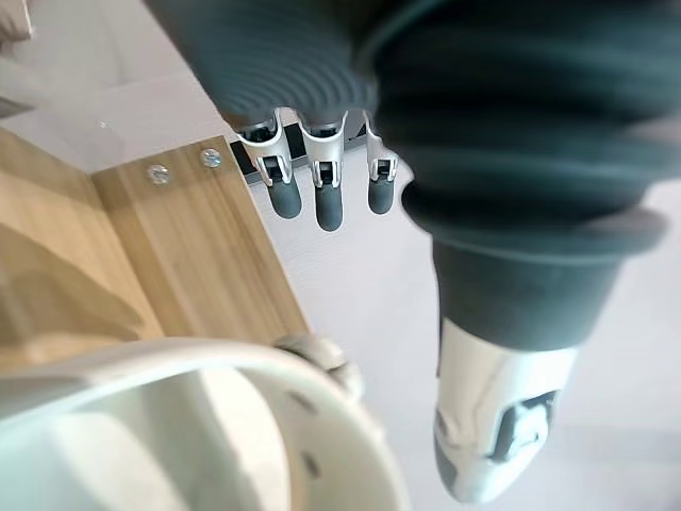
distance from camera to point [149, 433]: 7 cm.
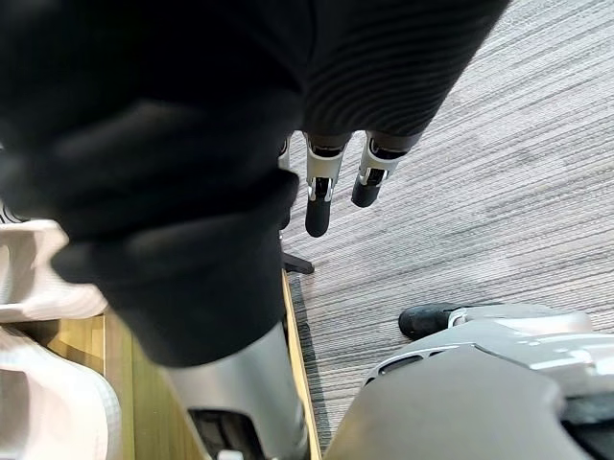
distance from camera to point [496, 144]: 51 cm.
